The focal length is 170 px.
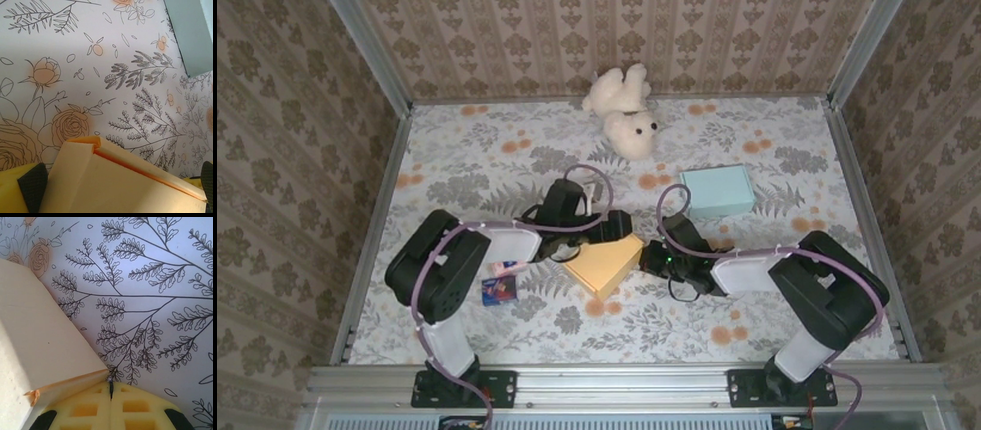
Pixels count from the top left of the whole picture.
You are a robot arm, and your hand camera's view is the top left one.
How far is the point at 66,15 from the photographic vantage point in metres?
0.126

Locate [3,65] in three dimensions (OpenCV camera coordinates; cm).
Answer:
(-5.7, -2.2, 10.0)

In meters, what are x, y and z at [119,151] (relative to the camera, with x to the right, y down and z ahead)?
(0.006, 0.021, 0.081)

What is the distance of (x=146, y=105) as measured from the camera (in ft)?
0.537

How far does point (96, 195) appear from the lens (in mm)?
73

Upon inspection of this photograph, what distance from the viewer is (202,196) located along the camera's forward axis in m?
0.118

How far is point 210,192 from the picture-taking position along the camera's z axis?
0.081m

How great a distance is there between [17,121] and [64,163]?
3.6 centimetres

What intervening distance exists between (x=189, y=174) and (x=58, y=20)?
202 millimetres

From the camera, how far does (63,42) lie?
4.83 inches

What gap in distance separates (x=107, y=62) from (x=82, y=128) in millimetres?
59

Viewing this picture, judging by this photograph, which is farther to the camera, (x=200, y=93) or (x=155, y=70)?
(x=200, y=93)

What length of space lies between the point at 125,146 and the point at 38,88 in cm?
8.0

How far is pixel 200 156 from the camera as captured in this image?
8.35 inches

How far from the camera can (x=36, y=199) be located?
8.7cm

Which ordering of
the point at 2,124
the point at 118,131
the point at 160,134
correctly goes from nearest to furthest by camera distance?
the point at 2,124 → the point at 118,131 → the point at 160,134

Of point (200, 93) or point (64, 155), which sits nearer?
point (64, 155)
